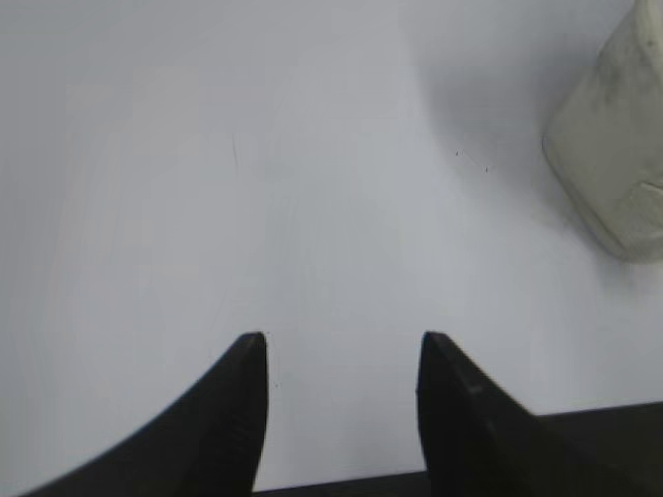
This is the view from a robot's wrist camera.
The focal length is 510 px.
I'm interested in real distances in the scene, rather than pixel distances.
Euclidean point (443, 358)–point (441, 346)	0.7cm
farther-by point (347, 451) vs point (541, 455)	25.6cm
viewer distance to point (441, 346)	10.9cm
